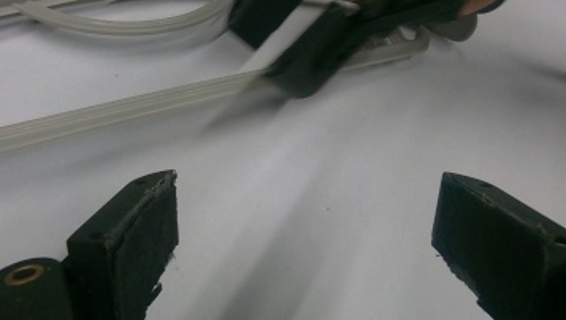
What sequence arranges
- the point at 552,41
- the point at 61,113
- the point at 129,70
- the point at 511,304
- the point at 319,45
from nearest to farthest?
the point at 511,304 → the point at 319,45 → the point at 61,113 → the point at 129,70 → the point at 552,41

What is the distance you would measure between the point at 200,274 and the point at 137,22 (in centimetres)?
13.9

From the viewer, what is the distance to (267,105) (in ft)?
0.633

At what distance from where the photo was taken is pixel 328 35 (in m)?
0.138

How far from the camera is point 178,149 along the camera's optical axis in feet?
0.543

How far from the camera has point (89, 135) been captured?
15.8 cm

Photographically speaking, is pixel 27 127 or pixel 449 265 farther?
pixel 27 127

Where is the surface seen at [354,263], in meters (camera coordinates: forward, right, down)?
(0.156, 0.032, 0.047)

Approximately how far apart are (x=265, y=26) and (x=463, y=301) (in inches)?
6.46

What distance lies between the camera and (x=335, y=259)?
15.5cm

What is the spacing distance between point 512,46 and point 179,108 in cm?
27.2

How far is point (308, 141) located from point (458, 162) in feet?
0.305

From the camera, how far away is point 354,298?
14.8 cm

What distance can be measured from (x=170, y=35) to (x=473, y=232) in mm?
186

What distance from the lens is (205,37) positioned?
8.17 inches

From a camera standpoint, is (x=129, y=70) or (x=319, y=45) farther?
(x=129, y=70)

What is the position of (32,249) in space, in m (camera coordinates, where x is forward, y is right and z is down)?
(0.129, -0.097, 0.034)

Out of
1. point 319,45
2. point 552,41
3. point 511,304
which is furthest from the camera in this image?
point 552,41

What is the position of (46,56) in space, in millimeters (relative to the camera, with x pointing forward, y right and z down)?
(176, -122, -54)

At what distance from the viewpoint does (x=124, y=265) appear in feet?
0.215

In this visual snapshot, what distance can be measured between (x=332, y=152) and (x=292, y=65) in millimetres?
60

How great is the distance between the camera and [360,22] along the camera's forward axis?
139 millimetres
